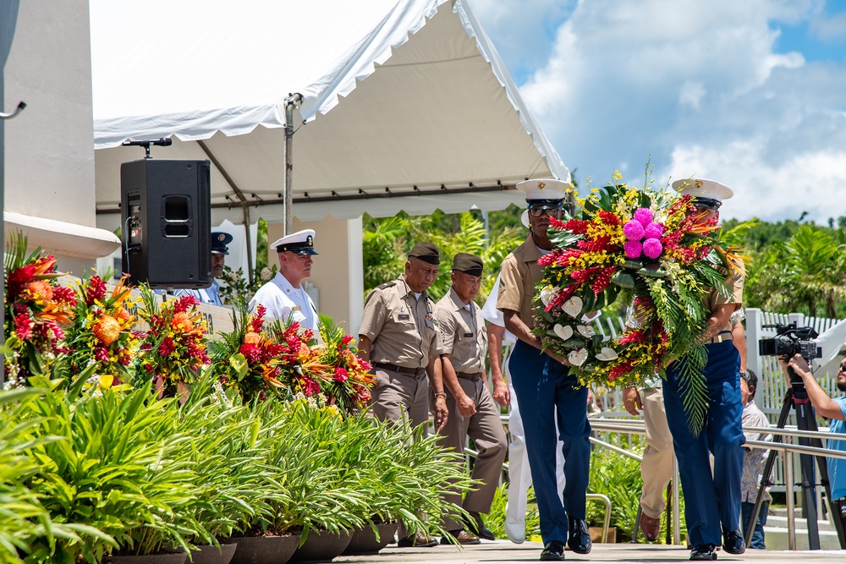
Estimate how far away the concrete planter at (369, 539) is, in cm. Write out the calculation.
Edge pixels: (344, 553), (396, 524)
Physical span: about 32.1 cm
Apparent span = sqrt((396 - 344)^2 + (553 - 524)^2) = 60 px
Focal length: about 2050 px
Depth = focal length * physical span / apparent span = 2050 * 32.1 / 60 = 1096.8 cm
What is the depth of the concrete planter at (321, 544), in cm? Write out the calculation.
Edge pixels: (290, 560), (352, 532)
Physical span: about 33.5 cm
Apparent span = sqrt((352 - 290)^2 + (560 - 532)^2) = 68 px
Depth = focal length * physical span / apparent span = 2050 * 33.5 / 68 = 1009.9 cm
